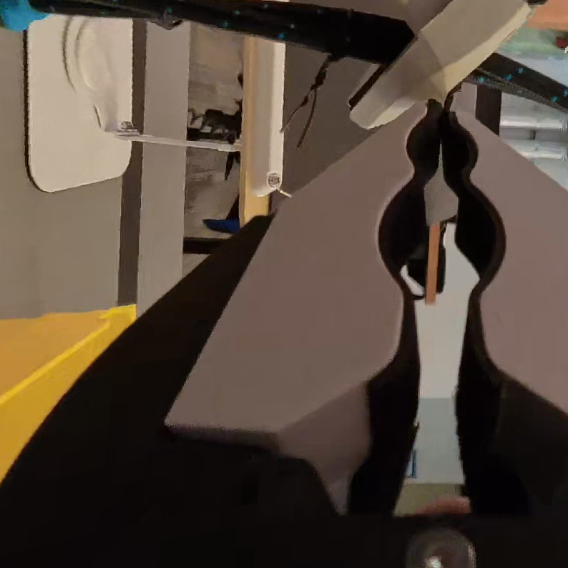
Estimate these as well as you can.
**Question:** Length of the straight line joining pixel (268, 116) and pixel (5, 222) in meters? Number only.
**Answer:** 0.20

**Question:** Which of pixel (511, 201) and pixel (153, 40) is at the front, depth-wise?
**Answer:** pixel (511, 201)

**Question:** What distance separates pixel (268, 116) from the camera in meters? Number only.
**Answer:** 0.47

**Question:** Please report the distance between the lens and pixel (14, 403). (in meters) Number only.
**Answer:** 0.46

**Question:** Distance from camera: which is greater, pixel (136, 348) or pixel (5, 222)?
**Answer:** pixel (5, 222)

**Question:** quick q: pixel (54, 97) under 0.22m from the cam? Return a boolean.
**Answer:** False

